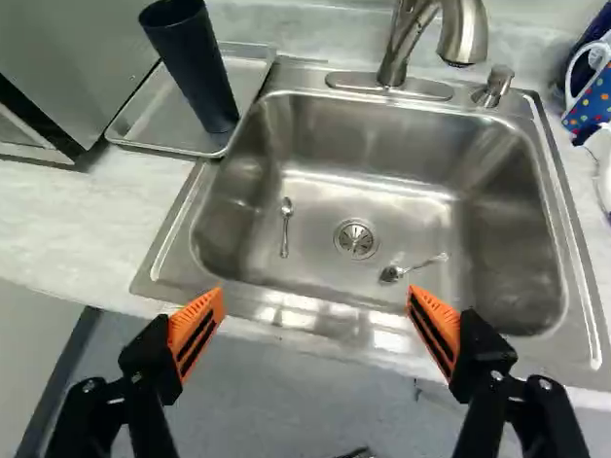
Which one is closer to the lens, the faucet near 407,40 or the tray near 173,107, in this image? The faucet
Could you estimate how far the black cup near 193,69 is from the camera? About 0.344 meters
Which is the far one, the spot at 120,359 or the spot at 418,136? The spot at 418,136
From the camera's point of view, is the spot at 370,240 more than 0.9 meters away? No
